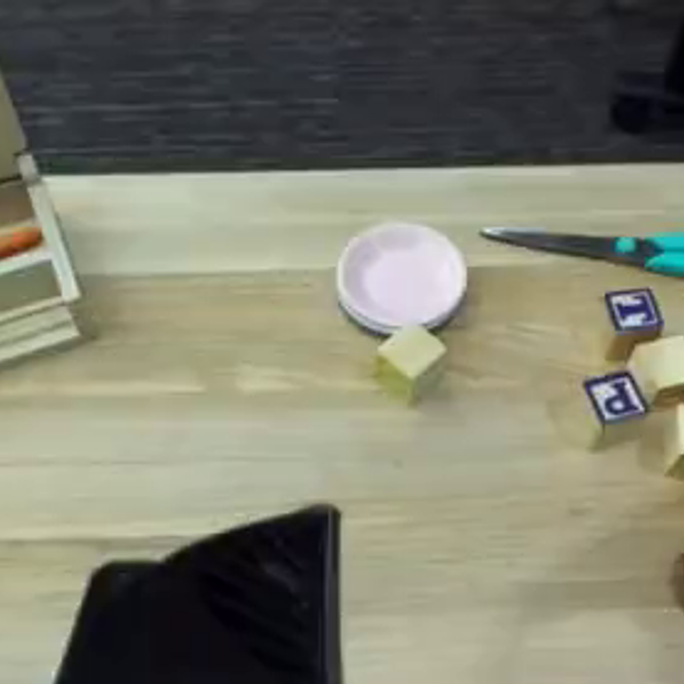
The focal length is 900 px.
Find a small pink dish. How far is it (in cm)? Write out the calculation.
Pixel: (401, 262)
Edges: (337, 279), (465, 279)
Apparent size = 465 - 337 = 128 px
Real size: about 8.0 cm
Depth = focal length * real size / apparent size = 900 * 8.0 / 128 = 56.2 cm
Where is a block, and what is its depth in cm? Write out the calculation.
Pixel: (411, 356)
Edges: (388, 393), (428, 334)
Apparent size = sqrt((428 - 388)^2 + (393 - 334)^2) = 71 px
Real size: about 4.1 cm
Depth = focal length * real size / apparent size = 900 * 4.1 / 71 = 52.0 cm
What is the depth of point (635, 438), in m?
0.52
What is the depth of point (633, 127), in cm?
196.8
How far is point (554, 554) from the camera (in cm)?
48.4
